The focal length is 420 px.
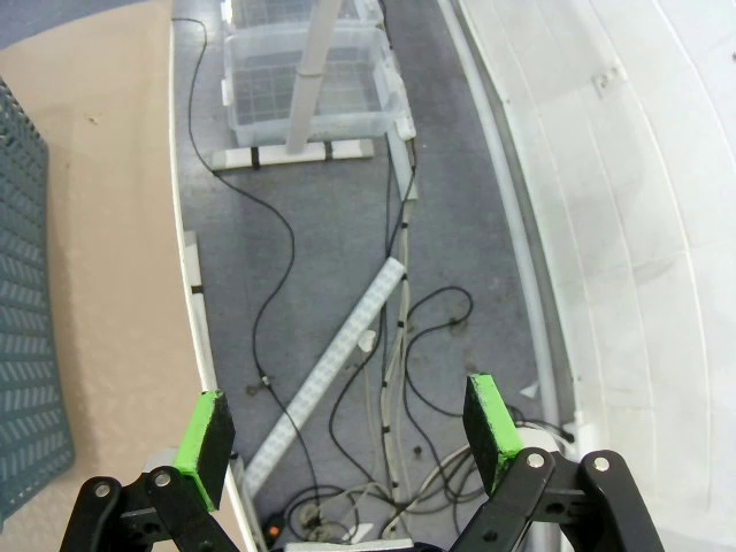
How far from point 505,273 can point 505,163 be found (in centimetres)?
40.0

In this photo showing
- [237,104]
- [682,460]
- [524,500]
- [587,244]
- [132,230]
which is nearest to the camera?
[524,500]

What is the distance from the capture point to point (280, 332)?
1.171m

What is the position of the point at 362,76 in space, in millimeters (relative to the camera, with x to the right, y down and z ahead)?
(-17, -738, 1348)

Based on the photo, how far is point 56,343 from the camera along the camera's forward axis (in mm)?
257

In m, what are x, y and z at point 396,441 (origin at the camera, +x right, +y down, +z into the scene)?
(0.084, 0.458, 1.186)

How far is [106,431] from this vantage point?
0.256 m

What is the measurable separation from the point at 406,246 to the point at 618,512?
123.7cm

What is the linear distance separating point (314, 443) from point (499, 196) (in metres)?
1.019

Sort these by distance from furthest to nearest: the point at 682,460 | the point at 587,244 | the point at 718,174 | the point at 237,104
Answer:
the point at 237,104 > the point at 587,244 > the point at 682,460 > the point at 718,174

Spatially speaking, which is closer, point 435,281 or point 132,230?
point 132,230

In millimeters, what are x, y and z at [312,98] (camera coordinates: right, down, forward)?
(-132, -447, 923)

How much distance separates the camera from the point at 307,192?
1.248 m

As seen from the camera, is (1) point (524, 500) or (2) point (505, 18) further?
(2) point (505, 18)

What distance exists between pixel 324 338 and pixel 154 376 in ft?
3.052

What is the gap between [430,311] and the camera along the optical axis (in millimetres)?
1277

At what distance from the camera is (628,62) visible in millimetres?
814

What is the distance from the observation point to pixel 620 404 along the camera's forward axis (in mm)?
1052

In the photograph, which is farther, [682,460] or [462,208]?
[462,208]

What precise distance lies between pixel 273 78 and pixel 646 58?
114.2 cm

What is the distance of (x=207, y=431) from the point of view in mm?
113

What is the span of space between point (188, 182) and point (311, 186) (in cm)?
38.2

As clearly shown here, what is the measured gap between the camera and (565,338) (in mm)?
1283
